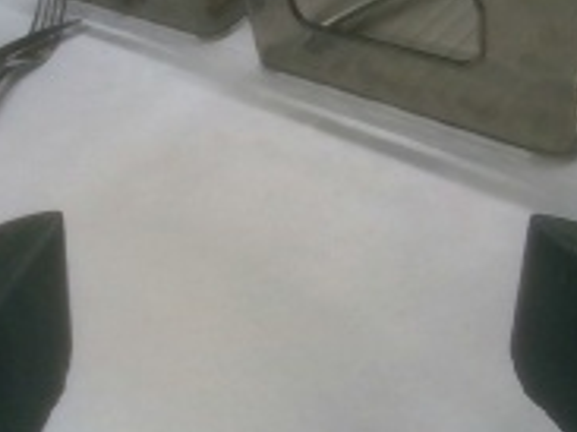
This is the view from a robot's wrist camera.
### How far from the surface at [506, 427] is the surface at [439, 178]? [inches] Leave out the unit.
3.8

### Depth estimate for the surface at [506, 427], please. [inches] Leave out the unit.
7.3

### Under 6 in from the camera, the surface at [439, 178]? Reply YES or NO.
NO.

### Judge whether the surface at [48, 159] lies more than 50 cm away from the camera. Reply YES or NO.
NO.

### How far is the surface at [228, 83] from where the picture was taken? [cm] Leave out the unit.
32.0

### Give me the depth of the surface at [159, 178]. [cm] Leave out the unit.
28.1

